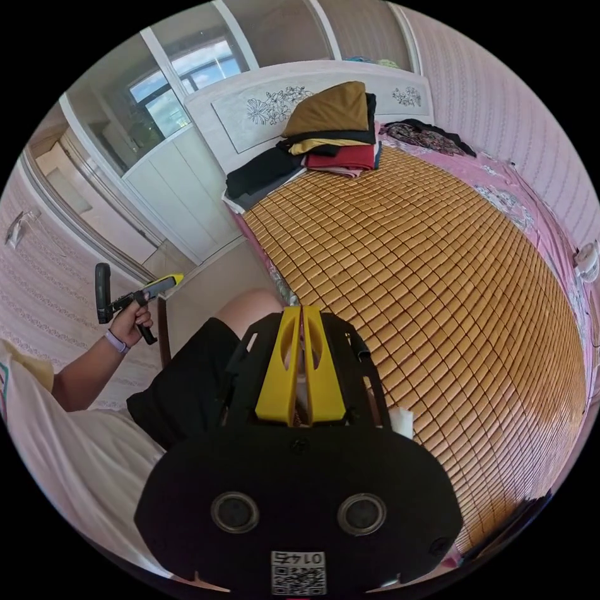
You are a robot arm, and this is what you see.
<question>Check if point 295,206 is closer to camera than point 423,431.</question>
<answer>No.</answer>
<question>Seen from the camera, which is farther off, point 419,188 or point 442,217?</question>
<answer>Point 419,188.</answer>
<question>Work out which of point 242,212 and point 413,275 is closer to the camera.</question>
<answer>Point 413,275.</answer>
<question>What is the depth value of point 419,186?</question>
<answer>Approx. 49.6 cm.</answer>
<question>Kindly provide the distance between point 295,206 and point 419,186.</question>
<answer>Approx. 47.9 cm.</answer>
